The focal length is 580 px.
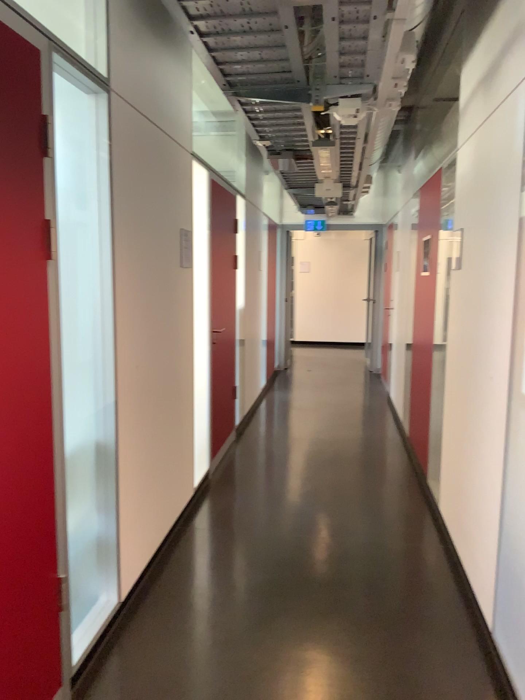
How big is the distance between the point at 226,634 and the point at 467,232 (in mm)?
2094

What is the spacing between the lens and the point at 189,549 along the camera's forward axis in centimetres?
306

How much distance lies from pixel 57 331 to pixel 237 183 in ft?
10.7

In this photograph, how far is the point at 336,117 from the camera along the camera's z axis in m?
3.05

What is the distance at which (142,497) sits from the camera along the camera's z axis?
2.70 metres

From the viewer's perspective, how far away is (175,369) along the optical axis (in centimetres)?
329

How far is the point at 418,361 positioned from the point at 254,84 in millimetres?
2306

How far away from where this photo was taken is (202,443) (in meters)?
3.96

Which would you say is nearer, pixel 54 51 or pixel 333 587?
pixel 54 51

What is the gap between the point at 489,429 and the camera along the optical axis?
2.25m

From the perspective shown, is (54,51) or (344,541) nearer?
(54,51)

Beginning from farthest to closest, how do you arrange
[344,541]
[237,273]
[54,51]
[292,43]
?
[237,273] → [344,541] → [292,43] → [54,51]

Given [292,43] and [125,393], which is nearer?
[292,43]

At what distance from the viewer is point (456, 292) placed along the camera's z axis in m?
3.02

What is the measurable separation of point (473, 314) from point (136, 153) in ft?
5.39

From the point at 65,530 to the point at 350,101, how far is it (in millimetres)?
2305

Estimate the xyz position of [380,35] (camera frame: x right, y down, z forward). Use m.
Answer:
(0.43, -1.15, 2.15)

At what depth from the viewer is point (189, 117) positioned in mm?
3410

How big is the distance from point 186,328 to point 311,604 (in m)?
1.68

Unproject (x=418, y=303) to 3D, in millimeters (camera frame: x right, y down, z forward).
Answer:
(1120, -321, 4227)

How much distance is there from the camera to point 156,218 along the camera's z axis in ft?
9.16

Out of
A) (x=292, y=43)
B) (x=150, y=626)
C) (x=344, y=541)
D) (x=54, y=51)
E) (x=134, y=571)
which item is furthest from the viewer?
(x=344, y=541)

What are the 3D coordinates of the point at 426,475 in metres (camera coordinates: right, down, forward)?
(1.08, 0.85, 3.87)
